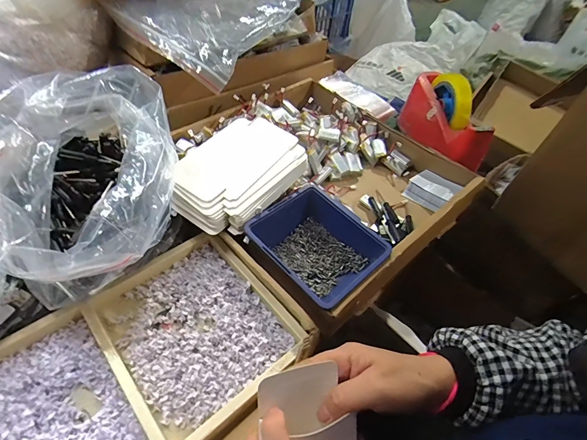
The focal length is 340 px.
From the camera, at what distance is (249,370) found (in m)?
0.343

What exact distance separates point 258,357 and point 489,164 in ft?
3.128

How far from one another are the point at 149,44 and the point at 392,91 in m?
1.021

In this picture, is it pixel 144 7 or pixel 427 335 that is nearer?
pixel 144 7

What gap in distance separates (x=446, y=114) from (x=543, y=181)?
0.263 m

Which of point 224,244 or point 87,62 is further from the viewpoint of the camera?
point 87,62

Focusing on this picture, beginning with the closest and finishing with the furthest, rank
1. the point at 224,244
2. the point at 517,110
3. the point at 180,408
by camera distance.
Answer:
the point at 180,408 < the point at 224,244 < the point at 517,110

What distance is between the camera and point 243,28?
0.535 metres

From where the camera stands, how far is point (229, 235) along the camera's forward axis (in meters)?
0.405

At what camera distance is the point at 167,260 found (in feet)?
1.357

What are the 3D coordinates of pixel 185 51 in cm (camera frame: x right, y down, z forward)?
(-15.3, -23.9, 48.4)

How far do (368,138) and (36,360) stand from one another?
0.543 metres

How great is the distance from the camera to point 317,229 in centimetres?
46.0

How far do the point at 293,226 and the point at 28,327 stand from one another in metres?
0.317

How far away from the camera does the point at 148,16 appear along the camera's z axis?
0.497m

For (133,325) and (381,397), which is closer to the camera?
(381,397)

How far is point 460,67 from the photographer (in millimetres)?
1346

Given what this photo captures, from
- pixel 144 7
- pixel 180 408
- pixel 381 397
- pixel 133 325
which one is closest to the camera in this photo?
pixel 381 397

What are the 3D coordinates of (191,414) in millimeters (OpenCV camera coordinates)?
(-95, 180, 314)

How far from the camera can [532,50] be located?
4.581 ft

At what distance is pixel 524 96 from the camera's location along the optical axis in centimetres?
108.8

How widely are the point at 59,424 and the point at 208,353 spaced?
5.31 inches

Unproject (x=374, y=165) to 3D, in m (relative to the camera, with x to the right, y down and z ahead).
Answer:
(0.139, -0.093, 0.583)
